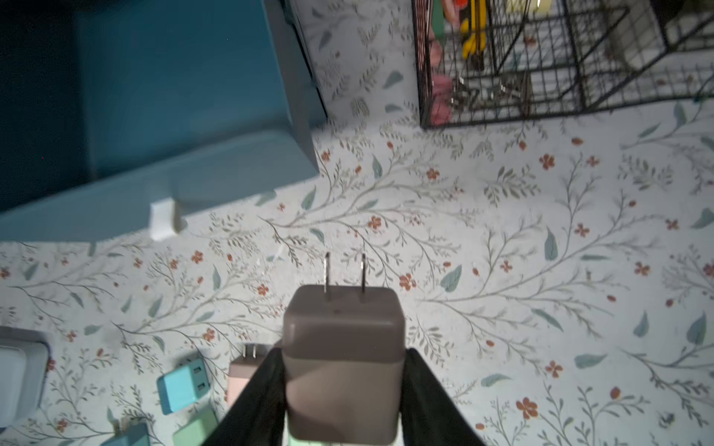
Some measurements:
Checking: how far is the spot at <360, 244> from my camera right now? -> 0.310 m
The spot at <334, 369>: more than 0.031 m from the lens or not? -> yes
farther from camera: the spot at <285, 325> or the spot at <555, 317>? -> the spot at <555, 317>
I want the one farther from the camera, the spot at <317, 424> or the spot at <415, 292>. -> the spot at <415, 292>
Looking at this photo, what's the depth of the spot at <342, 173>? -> 0.328 m
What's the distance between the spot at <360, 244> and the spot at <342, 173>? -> 0.090 m
